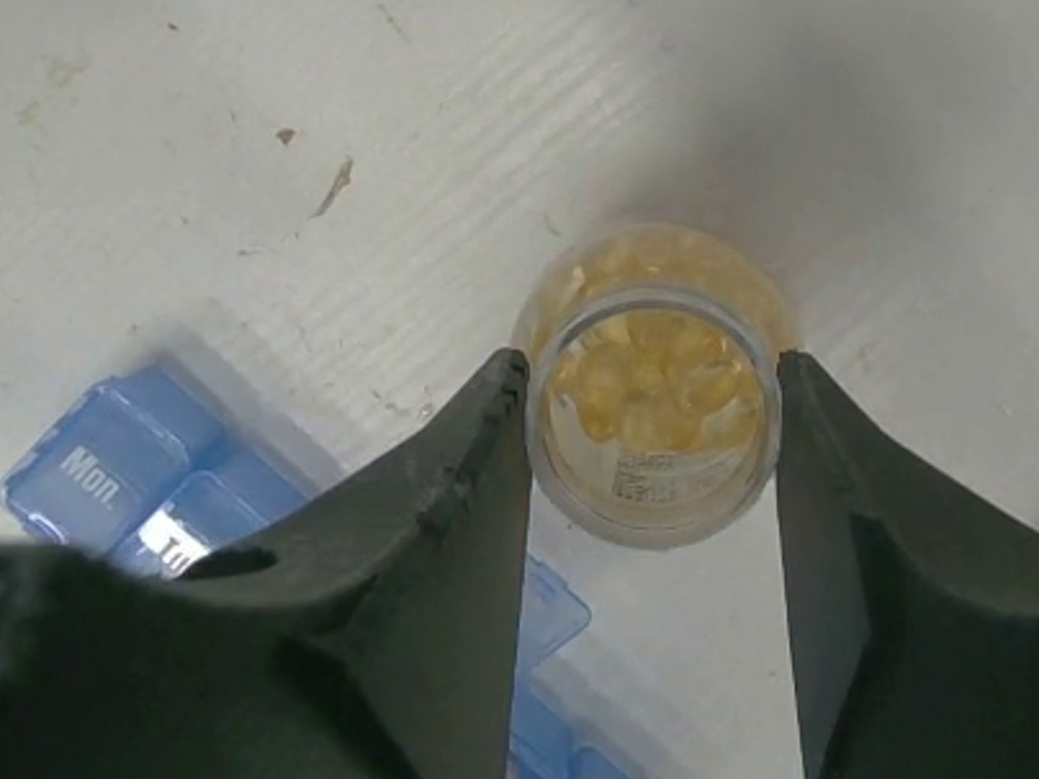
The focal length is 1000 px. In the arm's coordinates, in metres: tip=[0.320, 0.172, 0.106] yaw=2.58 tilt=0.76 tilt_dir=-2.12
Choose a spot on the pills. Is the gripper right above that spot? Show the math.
Pills: at (654, 381)
Going straight down, the gripper lands at: (657, 372)
Error right in the image ≈ -0.001 m
Error up in the image ≈ 0.001 m
Image right, in the arm's axes = (cos(yaw), sin(yaw)) = (cos(2.58), sin(2.58)) = (-0.846, 0.533)
Image up, in the arm's axes = (-sin(yaw), cos(yaw)) = (-0.533, -0.846)
Move = error right × image right + error up × image up = -0.001 × (-0.846, 0.533) + 0.001 × (-0.533, -0.846) = (0.000, -0.001) m
Goal = tip + move = (0.320, 0.172) + (0.000, -0.001) = (0.320, 0.171) m
Distance to move = √(0.000² + (-0.001)²) = 0.001 m
Lined up (within 0.02 m)? 0.001 < 0.02, so yes
